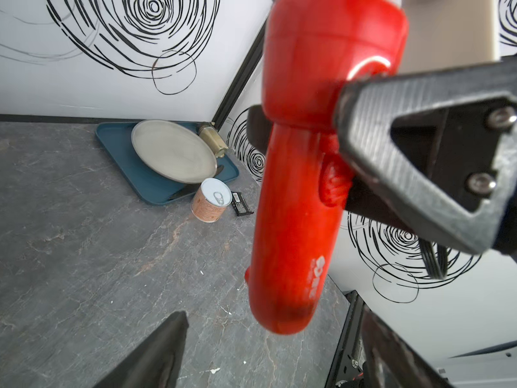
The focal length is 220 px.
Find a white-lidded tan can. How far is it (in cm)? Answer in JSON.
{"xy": [213, 196], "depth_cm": 47.6}
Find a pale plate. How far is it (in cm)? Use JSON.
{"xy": [170, 148], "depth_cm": 54.6}
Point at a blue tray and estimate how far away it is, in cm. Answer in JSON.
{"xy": [154, 188], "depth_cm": 46.2}
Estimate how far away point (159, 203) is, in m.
0.44
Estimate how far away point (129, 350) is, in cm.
29.3
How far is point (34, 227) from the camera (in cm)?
30.7
